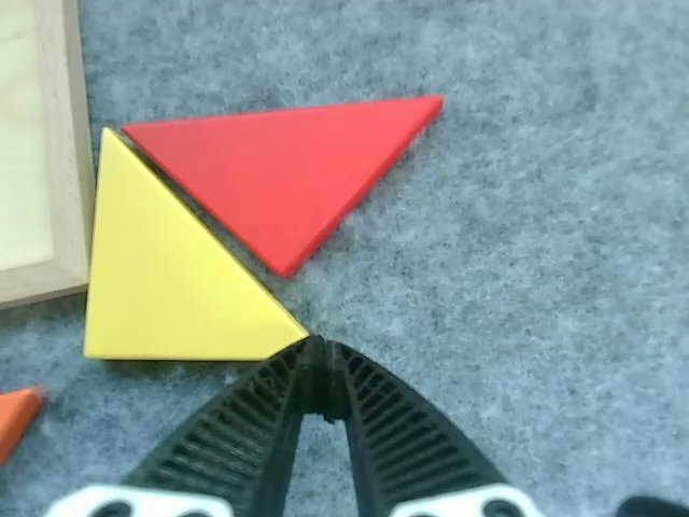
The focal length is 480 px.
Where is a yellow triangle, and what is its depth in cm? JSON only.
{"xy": [170, 296], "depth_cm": 13.3}
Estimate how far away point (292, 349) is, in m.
0.114
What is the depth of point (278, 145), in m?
0.140
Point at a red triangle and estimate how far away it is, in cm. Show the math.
Pixel: (278, 175)
Edges: (281, 111), (296, 269)
Size in pixels = sqrt((296 - 281)^2 + (269 - 111)^2) = 159 px
Real size ≈ 4.7 cm
Depth = focal length * real size / size in pixels = 480 * 4.7 / 159 = 14.2 cm
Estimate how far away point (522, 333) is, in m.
0.133
